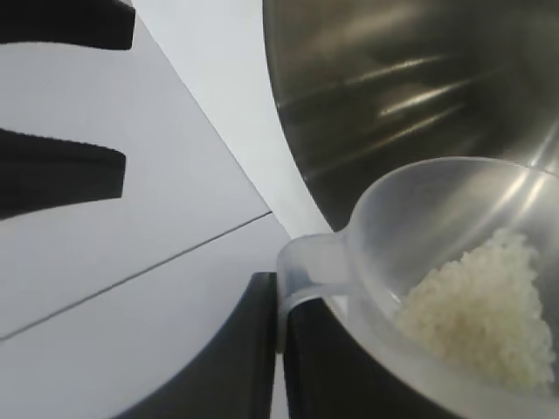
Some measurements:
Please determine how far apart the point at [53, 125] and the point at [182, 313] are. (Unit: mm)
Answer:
265
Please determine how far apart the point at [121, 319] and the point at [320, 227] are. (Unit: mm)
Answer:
199
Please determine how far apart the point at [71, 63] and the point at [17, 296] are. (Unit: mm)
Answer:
302
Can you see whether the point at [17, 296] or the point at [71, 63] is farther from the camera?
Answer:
point at [71, 63]
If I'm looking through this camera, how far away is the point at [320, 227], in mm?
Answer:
425
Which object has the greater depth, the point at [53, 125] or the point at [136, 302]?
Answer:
point at [53, 125]
